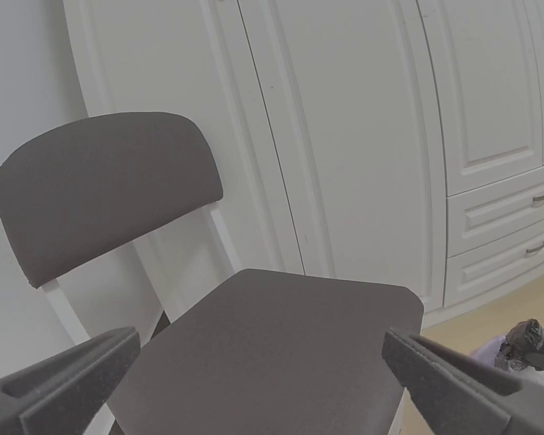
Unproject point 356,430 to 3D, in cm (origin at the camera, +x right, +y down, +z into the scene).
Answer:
(8.3, 20.6, 21.7)

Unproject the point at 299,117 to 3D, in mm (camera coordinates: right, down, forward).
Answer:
(59, -209, 547)

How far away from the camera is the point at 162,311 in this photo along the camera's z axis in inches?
40.83

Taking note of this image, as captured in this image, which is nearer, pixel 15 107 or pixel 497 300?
pixel 15 107

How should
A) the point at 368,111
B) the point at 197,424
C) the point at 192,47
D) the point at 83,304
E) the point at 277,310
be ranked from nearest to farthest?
the point at 197,424, the point at 277,310, the point at 192,47, the point at 368,111, the point at 83,304

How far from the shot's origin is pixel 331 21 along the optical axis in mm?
478

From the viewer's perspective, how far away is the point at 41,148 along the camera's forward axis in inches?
11.61

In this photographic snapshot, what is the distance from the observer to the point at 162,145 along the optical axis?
0.446 m

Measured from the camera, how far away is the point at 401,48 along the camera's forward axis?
1.640ft

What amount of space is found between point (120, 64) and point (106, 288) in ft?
2.126

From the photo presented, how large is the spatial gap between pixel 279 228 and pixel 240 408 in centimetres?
41.3

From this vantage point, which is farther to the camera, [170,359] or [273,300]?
[273,300]

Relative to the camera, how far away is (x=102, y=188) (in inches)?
14.14

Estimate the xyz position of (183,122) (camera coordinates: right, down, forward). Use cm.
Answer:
(-17.2, -18.5, 48.8)

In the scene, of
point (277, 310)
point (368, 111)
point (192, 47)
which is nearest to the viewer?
point (277, 310)

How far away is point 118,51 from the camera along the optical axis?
47.2 centimetres

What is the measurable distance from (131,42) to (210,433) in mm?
694

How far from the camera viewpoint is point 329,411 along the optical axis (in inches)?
9.57

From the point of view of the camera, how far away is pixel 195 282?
0.665 metres

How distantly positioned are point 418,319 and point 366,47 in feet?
1.726

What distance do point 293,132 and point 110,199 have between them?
14.94 inches

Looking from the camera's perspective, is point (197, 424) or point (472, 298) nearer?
point (197, 424)

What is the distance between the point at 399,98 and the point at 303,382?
575 millimetres
